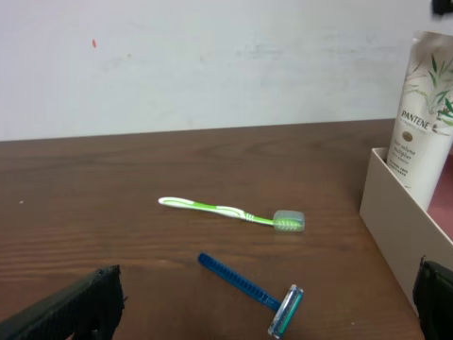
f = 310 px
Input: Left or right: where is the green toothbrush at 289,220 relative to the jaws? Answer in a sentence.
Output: The green toothbrush at 289,220 lies to the gripper's right.
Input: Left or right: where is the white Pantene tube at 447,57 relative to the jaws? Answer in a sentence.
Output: The white Pantene tube at 447,57 lies to the gripper's right.
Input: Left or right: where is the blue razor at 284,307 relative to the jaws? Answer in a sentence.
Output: The blue razor at 284,307 lies to the gripper's right.
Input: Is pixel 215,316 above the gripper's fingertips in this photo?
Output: No.
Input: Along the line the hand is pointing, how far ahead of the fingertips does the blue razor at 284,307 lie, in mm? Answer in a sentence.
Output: Only counting the approach direction, the blue razor at 284,307 is forward of the fingertip plane by 111 mm.
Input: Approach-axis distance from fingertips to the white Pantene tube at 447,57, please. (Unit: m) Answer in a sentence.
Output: Along the tool axis, the white Pantene tube at 447,57 sits beyond the tool tip by 0.183 m.
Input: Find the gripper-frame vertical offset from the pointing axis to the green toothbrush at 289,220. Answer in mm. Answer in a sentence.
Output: The up/down move of the end effector in its own frame that lines it up with the green toothbrush at 289,220 is 136 mm down.
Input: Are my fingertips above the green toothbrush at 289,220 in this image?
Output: No.
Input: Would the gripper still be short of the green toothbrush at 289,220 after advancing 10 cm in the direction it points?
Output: yes
